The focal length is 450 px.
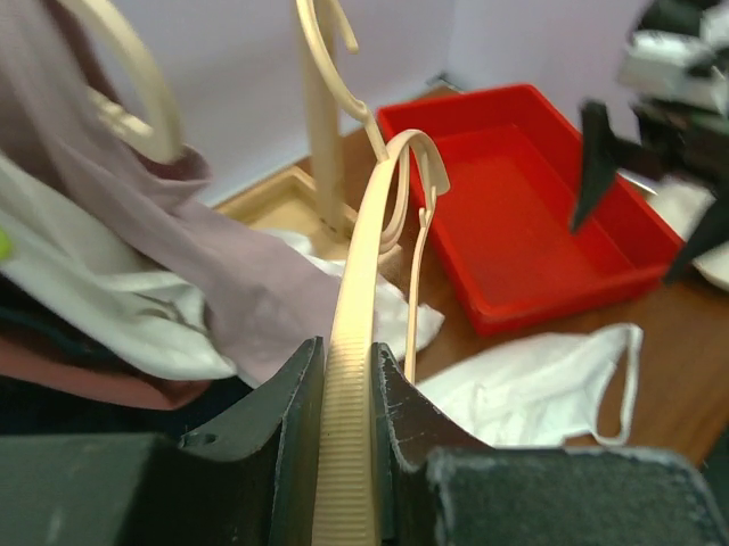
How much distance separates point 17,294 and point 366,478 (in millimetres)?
266

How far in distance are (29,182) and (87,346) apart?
137 mm

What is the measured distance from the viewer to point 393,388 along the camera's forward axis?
0.098 meters

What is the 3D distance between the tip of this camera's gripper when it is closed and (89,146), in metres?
0.198

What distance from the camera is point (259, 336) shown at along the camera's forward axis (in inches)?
15.79

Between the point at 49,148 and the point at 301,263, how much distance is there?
0.889ft

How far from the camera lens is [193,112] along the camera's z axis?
2.118ft

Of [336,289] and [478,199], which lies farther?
[478,199]

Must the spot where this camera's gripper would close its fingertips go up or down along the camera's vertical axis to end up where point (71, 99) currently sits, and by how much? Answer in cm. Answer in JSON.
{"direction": "up", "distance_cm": 11.3}

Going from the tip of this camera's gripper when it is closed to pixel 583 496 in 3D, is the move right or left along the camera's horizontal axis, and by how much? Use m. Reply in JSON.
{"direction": "right", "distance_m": 0.023}

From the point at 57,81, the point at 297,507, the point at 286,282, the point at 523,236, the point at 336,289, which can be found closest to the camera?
the point at 297,507

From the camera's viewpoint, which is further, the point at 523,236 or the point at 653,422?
the point at 523,236

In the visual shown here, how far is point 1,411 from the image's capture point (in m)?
0.300

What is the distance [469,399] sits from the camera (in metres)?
0.496

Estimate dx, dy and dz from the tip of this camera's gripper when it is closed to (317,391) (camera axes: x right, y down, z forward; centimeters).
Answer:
(-0.6, 0.4, -3.7)

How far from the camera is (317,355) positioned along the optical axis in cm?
12.3

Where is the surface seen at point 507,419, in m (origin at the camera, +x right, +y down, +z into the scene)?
(0.146, 0.153, 0.475)

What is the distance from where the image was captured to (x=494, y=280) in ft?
1.997

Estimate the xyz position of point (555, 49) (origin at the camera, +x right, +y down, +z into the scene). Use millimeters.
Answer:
(324, -402, 777)

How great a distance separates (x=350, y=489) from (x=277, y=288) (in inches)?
13.66

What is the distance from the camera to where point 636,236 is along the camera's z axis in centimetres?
60.7

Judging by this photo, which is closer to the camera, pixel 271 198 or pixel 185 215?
pixel 185 215

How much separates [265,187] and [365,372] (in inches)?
22.89

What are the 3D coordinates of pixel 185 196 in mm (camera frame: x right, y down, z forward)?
(-144, -62, 341)

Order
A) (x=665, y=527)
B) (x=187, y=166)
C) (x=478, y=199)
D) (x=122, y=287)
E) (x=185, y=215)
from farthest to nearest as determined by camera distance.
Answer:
(x=478, y=199) → (x=185, y=215) → (x=187, y=166) → (x=122, y=287) → (x=665, y=527)

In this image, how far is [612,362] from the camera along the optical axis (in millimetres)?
519

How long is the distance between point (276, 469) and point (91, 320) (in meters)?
0.270
